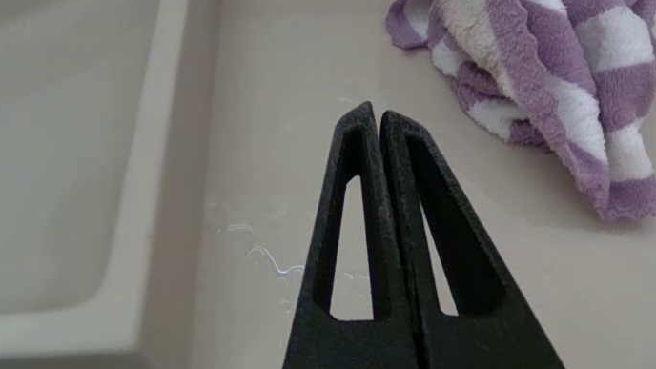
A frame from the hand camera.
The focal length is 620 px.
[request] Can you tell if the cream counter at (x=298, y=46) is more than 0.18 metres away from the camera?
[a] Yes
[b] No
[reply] a
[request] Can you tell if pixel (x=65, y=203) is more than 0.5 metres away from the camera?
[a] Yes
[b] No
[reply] b
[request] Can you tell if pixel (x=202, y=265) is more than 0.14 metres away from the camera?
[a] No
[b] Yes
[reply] b
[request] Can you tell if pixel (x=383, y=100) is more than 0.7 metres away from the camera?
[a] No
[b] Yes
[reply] a
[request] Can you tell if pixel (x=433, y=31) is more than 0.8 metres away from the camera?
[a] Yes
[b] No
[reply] b
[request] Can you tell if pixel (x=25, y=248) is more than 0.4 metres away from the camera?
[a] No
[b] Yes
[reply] a
